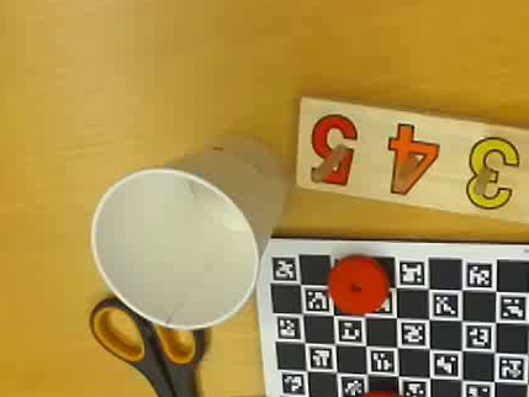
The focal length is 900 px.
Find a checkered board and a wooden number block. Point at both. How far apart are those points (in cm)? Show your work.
Checkered board: at (507, 371), depth ≈ 55.3 cm
Wooden number block: at (528, 174), depth ≈ 49.5 cm
Offset in the image plane ≈ 11.2 cm
Depth offset = 55.3 - 49.5 = 5.8 cm
Distance = √(offset in the image plane² + depth offset²) = √(11.2² + 5.8²) = 12.6 cm
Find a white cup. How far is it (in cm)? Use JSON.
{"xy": [190, 236], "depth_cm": 52.5}
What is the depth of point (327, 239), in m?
0.550
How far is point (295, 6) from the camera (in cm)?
49.2
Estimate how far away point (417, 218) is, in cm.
53.2
